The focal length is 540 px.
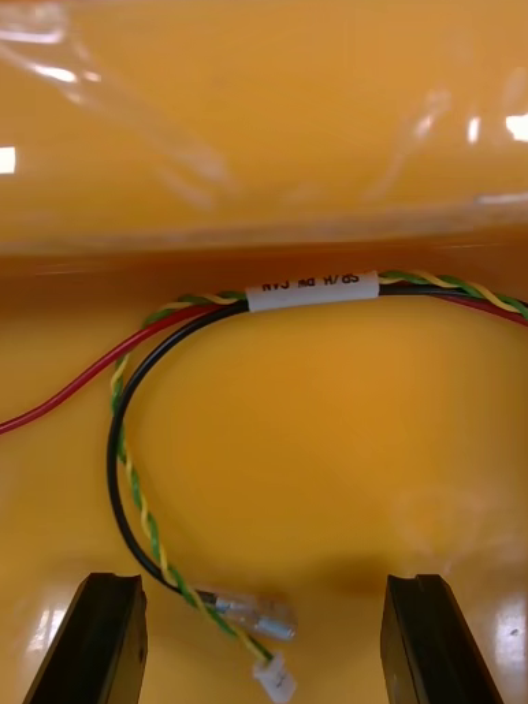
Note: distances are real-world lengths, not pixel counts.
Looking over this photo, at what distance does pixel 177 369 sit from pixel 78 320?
0.021m

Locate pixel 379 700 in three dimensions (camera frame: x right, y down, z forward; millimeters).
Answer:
(25, 75, 119)

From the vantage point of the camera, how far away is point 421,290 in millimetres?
98

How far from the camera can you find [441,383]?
104 millimetres

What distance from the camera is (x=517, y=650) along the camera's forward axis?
11.7 cm

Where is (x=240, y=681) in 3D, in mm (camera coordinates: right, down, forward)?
(-5, 71, 118)

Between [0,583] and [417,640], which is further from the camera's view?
[0,583]

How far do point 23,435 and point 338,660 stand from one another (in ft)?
0.265

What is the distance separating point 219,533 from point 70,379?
0.043m

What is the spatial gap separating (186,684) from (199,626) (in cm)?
1.4

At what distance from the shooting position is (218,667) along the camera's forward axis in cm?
11.7

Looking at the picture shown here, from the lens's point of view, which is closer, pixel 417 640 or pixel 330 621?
pixel 417 640

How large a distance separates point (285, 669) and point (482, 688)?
49 millimetres

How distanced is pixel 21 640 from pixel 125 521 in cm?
3.8

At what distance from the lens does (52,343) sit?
102 millimetres

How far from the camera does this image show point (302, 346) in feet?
0.337

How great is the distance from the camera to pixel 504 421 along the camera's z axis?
0.106 m

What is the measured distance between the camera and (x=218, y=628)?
0.378ft

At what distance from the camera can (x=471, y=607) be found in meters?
0.114

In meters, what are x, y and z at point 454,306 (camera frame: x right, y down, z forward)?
(0.036, -0.009, 0.101)

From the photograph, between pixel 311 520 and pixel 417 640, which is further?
pixel 311 520
